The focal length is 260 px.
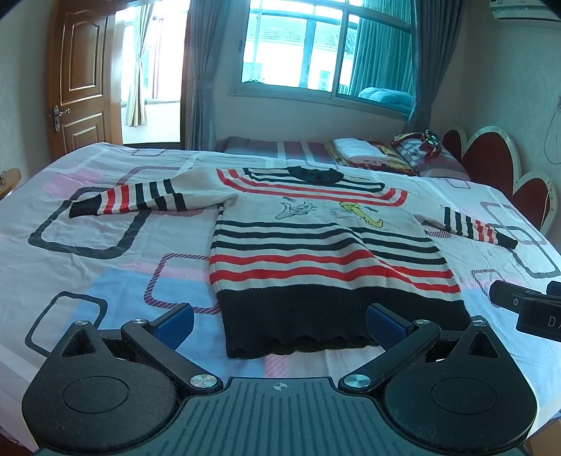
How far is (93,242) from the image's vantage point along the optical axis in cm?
38.4

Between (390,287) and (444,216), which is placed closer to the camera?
(390,287)

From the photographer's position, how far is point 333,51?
70.55 inches

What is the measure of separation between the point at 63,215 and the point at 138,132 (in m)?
3.650

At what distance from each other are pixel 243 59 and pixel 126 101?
8.030ft

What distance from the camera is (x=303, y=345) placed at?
0.292 meters

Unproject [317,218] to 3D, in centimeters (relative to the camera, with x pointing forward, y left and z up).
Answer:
(52.3, -7.3, 5.0)

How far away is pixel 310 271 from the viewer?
38.6 centimetres

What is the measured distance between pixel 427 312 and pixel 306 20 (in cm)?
238.4

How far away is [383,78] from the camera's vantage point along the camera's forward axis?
2937 millimetres

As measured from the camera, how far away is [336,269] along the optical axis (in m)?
0.396

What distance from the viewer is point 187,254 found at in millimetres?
401

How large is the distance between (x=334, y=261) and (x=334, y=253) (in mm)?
21

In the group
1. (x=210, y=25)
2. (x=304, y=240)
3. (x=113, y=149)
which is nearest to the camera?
(x=304, y=240)

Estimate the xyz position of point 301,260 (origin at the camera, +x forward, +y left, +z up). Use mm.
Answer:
(406, -31, -27)

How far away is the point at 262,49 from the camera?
69.73 inches

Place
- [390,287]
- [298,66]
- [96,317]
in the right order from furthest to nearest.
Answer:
[298,66] > [390,287] > [96,317]

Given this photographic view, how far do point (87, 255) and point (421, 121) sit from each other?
2.601 metres

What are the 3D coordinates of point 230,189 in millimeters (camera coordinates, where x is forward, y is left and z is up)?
(578, 116, 121)

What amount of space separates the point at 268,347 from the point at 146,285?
0.629 ft

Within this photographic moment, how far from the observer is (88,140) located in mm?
1620

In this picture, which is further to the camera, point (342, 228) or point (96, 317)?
point (342, 228)

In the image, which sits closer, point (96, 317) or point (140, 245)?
point (96, 317)
